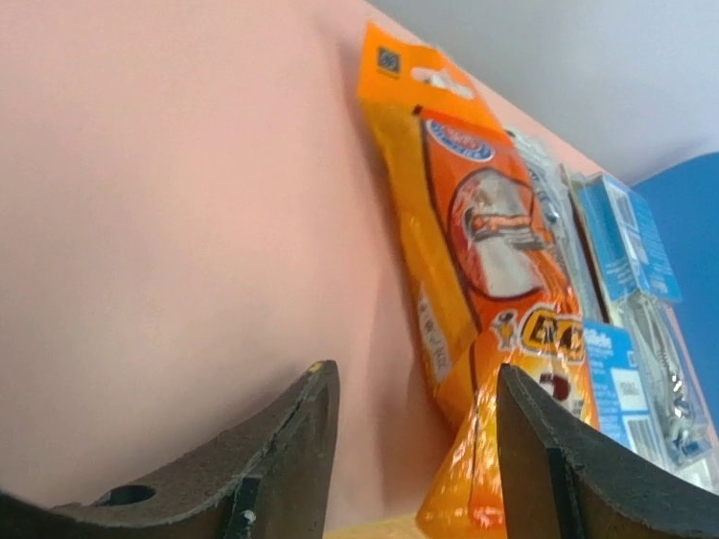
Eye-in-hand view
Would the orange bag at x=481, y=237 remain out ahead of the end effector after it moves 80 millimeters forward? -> nope
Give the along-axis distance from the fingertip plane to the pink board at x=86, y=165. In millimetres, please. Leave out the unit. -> 25
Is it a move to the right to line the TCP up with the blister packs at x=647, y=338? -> yep
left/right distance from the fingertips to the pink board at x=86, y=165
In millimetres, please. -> left: 71
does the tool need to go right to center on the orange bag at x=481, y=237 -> yep
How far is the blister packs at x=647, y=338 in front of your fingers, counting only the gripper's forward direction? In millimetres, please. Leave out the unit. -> 126
